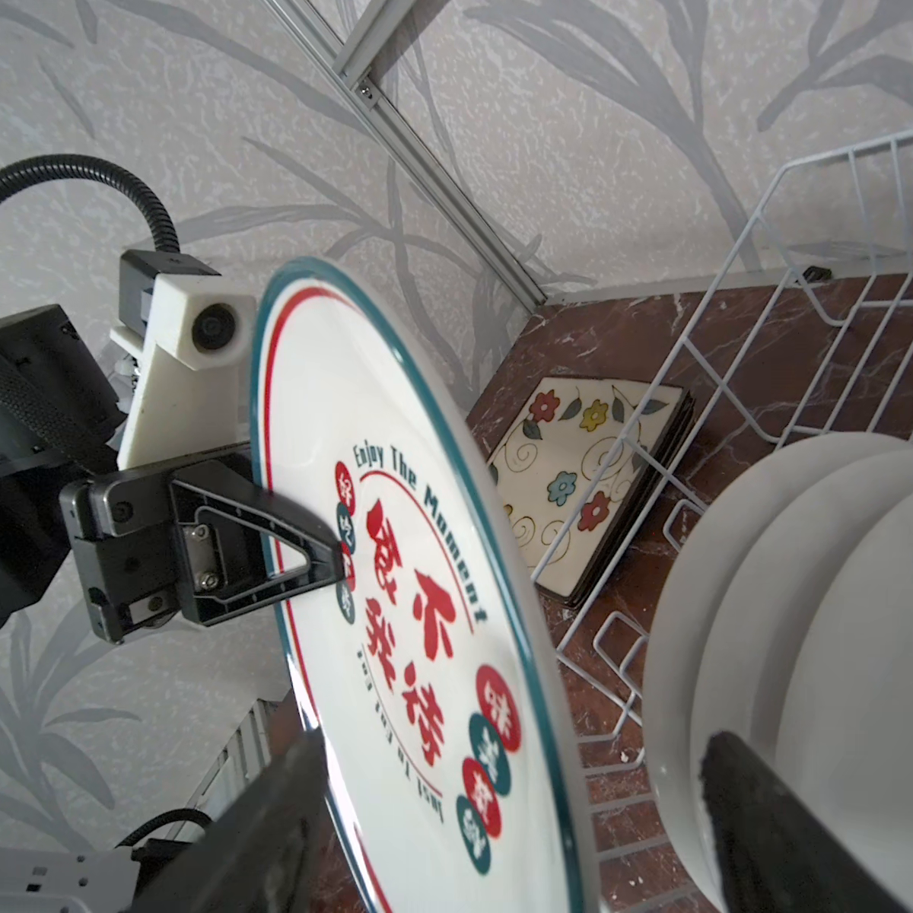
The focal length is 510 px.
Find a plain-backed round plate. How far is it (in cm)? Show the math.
Position in the image: (809, 540)
Opposite edges: (689, 763), (899, 450)
Size in the image = sqrt((899 - 689)^2 + (763 - 450)^2) = 377 px
Physical size ≈ 13.0 cm
Depth = focal length * physical size / size in the image = 510 * 13.0 / 377 = 17.6 cm
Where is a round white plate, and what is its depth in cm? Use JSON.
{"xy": [423, 663], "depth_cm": 14.6}
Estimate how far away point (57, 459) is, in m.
0.24
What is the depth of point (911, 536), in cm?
15.8
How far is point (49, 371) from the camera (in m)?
0.23
